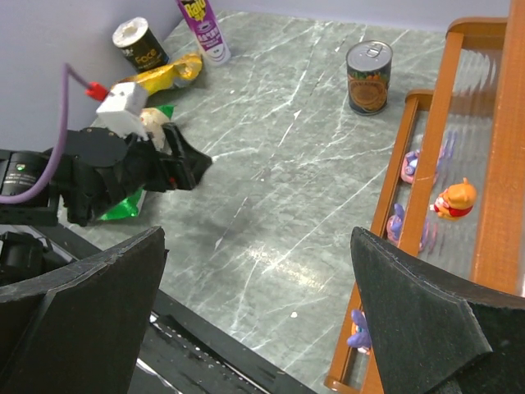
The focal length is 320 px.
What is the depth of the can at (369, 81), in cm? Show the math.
Physical size ≈ 12.4 cm
Endpoints: (369, 41), (369, 114)
Size in pixels = 114 - 41 = 73 px
Distance = focal length · physical size / size in pixels = 320 · 12.4 / 73 = 54.4 cm
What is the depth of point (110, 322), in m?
0.10
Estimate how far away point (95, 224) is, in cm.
65.4
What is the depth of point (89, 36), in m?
0.78
